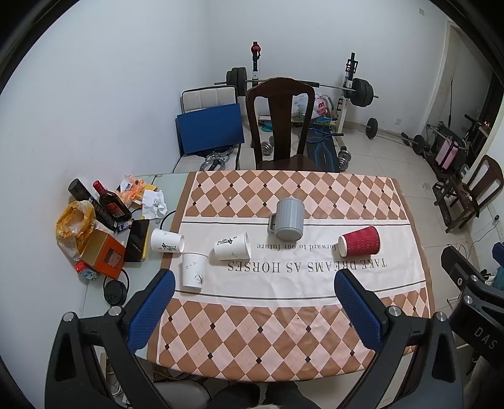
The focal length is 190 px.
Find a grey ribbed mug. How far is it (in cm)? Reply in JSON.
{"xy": [286, 223], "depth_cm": 52.8}
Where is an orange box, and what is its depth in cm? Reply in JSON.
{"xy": [104, 253], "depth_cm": 45.1}
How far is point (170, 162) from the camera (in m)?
1.199
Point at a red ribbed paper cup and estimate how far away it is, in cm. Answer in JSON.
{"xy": [363, 242], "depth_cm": 48.4}
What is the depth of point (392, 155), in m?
2.031
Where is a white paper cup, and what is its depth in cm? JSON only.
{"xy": [165, 242], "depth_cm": 52.7}
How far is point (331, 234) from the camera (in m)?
0.588
